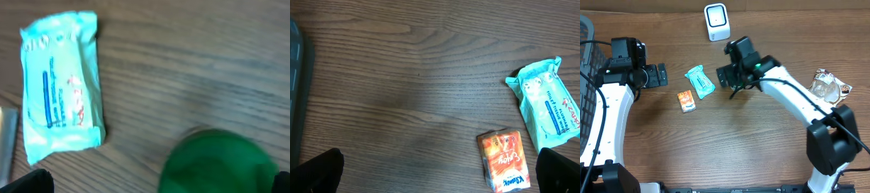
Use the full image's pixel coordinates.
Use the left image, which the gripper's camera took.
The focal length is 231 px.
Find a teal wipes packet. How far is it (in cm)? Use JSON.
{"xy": [61, 84], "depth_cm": 19.1}
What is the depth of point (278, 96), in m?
0.194
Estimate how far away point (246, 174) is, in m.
0.112
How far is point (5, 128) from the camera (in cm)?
20.8
